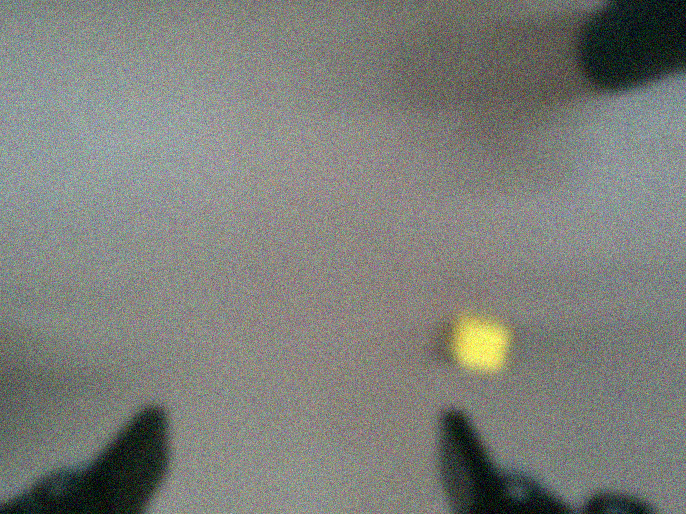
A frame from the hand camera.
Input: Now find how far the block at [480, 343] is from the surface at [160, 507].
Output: 48.4cm.
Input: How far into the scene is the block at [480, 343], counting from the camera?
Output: 53.7cm.
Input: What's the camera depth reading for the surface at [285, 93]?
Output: 54.2cm.
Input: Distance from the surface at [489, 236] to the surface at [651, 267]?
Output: 20.4cm.
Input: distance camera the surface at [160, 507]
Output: 63.2cm.
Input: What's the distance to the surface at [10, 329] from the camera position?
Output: 59.5cm.
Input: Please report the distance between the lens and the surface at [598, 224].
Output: 56.0cm.
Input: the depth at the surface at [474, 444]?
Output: 12.3cm.
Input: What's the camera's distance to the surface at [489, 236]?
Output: 56.5cm.
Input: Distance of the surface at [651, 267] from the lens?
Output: 56.7cm.
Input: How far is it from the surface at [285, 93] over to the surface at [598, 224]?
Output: 40.5cm.
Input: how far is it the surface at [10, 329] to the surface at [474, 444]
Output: 66.4cm.
